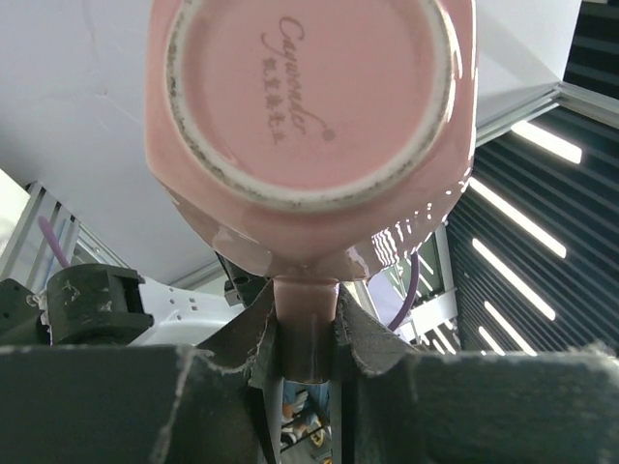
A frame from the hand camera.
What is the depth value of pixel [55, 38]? 466 mm
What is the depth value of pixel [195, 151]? 67 mm
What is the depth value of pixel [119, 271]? 361 mm
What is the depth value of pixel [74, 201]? 596 mm
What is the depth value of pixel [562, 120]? 2443 mm
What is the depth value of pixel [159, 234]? 684 mm
